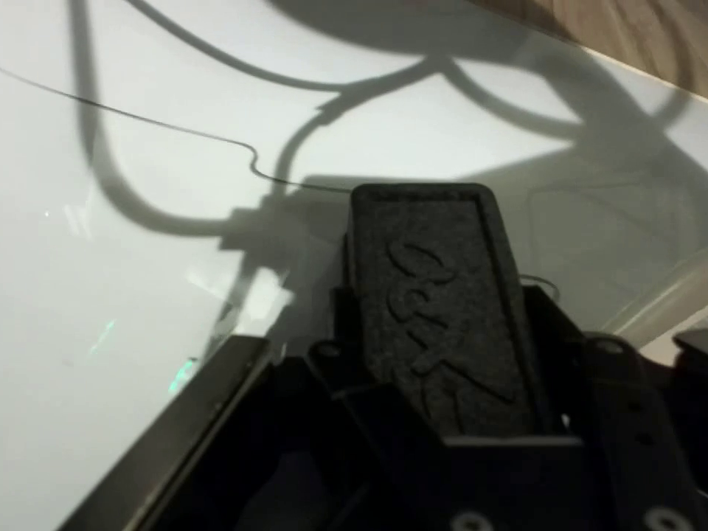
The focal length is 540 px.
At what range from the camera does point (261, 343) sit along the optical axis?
4.74 inches

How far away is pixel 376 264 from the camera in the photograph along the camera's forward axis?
15.5 cm

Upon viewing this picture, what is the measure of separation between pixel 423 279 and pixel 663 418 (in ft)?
0.233

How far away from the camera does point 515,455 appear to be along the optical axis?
0.094 metres

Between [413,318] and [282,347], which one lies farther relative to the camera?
[282,347]

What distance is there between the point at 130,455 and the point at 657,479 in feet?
0.267

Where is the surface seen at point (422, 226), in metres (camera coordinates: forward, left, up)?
(0.166, -0.021, 0.012)

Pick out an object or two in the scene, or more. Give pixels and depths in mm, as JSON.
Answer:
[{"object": "dark grey felt block", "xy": [437, 295], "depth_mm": 150}]

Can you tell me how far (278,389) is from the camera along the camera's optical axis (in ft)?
0.380

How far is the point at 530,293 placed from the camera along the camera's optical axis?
0.158 meters

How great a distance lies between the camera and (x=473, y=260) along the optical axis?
0.159m

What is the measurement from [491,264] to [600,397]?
6.3 cm

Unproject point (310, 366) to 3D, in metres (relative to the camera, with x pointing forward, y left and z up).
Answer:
(0.117, 0.010, -0.022)

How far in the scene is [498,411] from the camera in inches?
5.14

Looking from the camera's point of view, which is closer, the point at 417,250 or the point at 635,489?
the point at 635,489

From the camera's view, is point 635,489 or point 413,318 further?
point 413,318

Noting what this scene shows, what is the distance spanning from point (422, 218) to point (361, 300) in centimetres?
3.7

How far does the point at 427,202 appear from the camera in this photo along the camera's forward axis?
17.2cm
